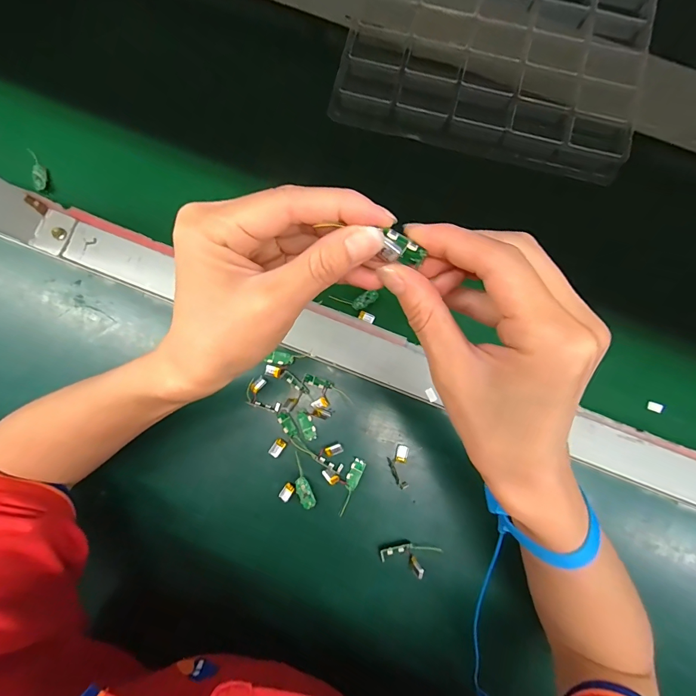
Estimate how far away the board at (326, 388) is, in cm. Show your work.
Edge pixels: (304, 376), (352, 403)
True span ≈ 5.2 cm
Span in the image = √((352 − 304)² + (403 − 376)²) = 55 px
Focal length ≈ 380 px
Distance from the camera = focal length × true span ÷ span in the image = 380 × 5.2 ÷ 55 = 35.9 cm
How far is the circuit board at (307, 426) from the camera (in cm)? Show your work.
Edge pixels: (300, 411), (313, 440)
True span ≈ 2.9 cm
Span in the image = √((313 − 300)² + (440 − 411)²) = 32 px
Distance from the camera = focal length × true span ÷ span in the image = 380 × 2.9 ÷ 32 = 34.4 cm
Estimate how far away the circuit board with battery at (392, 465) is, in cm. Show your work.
Edge pixels: (401, 443), (399, 488)
True span ≈ 4.1 cm
Span in the image = √((401 − 399)² + (488 − 443)²) = 45 px
Distance from the camera = focal length × true span ÷ span in the image = 380 × 4.1 ÷ 45 = 34.6 cm
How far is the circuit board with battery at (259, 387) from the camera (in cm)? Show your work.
Edge pixels: (255, 378), (275, 413)
True span ≈ 3.6 cm
Span in the image = √((275 − 255)² + (413 − 378)²) = 40 px
Distance from the camera = focal length × true span ÷ span in the image = 380 × 3.6 ÷ 40 = 34.2 cm
